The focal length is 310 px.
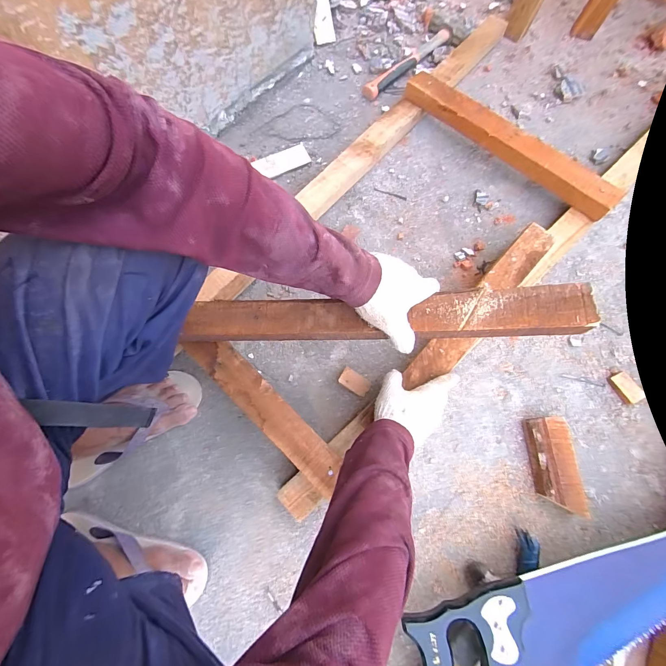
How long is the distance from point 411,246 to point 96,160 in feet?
1.846

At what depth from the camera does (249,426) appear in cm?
55.0

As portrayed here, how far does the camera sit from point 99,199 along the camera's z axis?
0.753 feet

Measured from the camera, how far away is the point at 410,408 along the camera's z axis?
1.394 feet

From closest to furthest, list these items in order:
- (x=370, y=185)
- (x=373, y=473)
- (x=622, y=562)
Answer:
(x=373, y=473) < (x=622, y=562) < (x=370, y=185)

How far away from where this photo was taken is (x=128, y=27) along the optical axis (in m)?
0.476

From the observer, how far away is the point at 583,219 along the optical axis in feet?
2.083

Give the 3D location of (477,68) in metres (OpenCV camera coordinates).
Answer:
(0.379, -0.695, 0.827)

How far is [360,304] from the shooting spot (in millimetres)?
370

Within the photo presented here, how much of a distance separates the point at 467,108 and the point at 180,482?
0.919 m

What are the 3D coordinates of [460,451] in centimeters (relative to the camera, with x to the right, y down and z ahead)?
(21.8, 20.4, 53.8)

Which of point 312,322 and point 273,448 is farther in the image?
point 273,448

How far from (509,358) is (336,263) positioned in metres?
0.434

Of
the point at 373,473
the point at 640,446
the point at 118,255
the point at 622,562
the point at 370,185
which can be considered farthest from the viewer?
the point at 370,185

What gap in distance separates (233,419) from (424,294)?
1.270 feet

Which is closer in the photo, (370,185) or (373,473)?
(373,473)

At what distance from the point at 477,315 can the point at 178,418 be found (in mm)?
498

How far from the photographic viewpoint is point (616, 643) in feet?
1.291

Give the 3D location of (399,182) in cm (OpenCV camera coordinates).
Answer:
(15.1, -34.1, 71.4)

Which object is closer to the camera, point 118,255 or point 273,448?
point 118,255

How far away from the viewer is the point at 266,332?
44.3 cm

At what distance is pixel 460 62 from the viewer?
2.526 ft

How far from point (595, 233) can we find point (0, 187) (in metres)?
0.899
